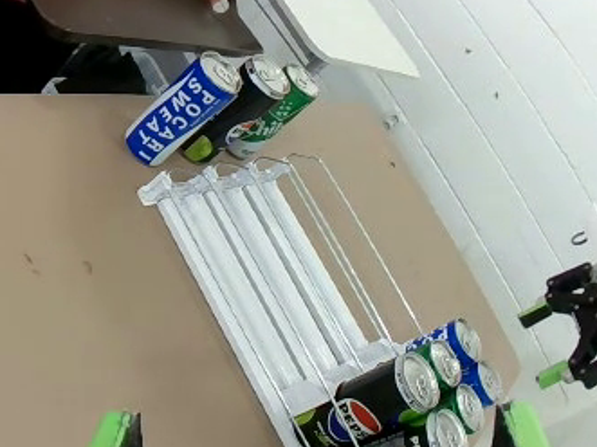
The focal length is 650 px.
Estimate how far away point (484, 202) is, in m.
1.99
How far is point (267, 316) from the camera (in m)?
0.67
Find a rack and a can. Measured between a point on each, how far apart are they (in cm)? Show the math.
Rack: pixel (251, 228), depth ≈ 73.3 cm
Can: pixel (208, 85), depth ≈ 61.8 cm
Difference in the image plane ≈ 14.5 cm
Depth difference = 73.3 − 61.8 = 11.5 cm
Straight-line distance = √(difference in the image plane² + depth difference²) = √(14.5² + 11.5²) = 18.5 cm
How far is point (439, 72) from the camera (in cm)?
200.5
